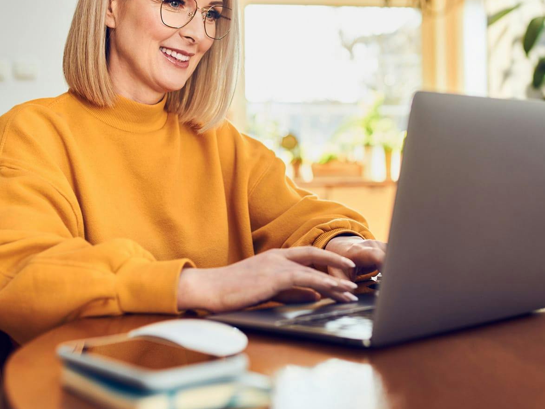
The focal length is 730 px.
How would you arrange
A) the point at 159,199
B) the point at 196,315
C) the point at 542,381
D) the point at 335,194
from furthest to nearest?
the point at 335,194, the point at 159,199, the point at 196,315, the point at 542,381

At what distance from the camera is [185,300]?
2.74 ft

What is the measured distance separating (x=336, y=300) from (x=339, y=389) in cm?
35

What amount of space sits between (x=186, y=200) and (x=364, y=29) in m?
4.75

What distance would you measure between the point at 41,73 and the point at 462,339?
103 inches

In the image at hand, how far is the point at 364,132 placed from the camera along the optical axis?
18.3 ft

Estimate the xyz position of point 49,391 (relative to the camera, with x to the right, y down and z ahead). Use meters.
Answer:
(-0.16, 0.14, 0.55)

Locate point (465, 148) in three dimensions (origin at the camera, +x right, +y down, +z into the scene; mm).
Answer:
(185, -54, 690)

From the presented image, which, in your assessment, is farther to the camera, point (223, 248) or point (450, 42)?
point (450, 42)

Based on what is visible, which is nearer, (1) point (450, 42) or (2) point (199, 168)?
(2) point (199, 168)

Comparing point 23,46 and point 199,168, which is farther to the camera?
point 23,46

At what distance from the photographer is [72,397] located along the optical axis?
21.0 inches

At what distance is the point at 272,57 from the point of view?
18.8ft

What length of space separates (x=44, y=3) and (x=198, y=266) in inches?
82.8

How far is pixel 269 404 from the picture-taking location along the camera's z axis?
20.5 inches

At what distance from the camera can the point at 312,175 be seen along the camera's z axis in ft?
17.9

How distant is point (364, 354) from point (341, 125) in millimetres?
5113

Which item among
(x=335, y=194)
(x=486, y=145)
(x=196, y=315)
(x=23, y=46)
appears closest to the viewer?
(x=486, y=145)

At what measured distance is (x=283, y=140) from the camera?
17.9 ft

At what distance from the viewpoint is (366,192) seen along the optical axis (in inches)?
206

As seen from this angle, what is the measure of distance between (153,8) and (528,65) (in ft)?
7.71

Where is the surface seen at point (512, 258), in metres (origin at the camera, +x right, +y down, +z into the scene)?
(0.27, 0.06, 0.81)

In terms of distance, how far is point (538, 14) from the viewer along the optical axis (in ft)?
10.4
